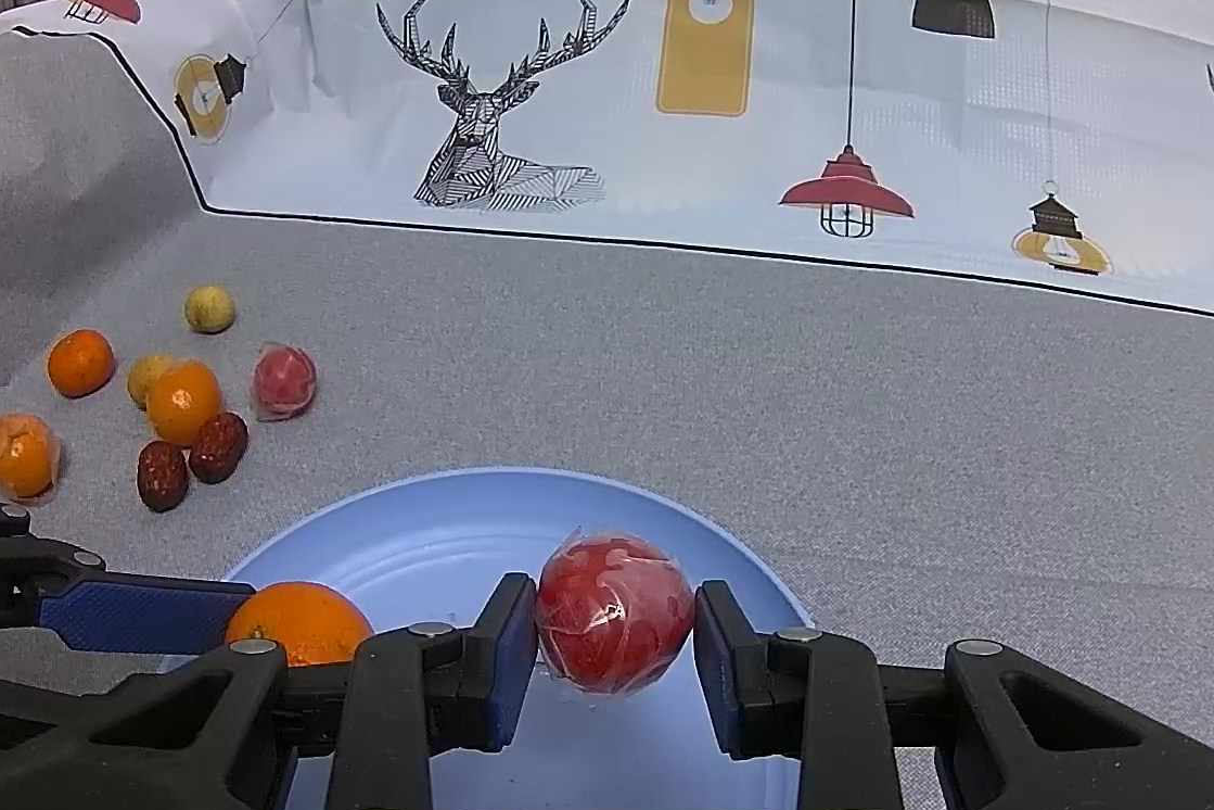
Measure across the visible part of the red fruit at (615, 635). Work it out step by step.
Actual span ≈ 2.9 cm
Edge pixels: (615, 533), (615, 694)
Span in pixels = 694 - 533 = 161 px
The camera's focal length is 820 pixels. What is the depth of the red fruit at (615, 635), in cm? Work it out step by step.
Distance from the camera = focal length · actual span / span in pixels = 820 · 2.9 / 161 = 14.8 cm
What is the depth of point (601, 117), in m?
0.52
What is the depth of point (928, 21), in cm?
46.6
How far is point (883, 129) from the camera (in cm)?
48.3
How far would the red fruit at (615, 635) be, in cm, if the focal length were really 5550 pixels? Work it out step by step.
Distance from the camera = focal length · actual span / span in pixels = 5550 · 2.9 / 161 = 100.0 cm
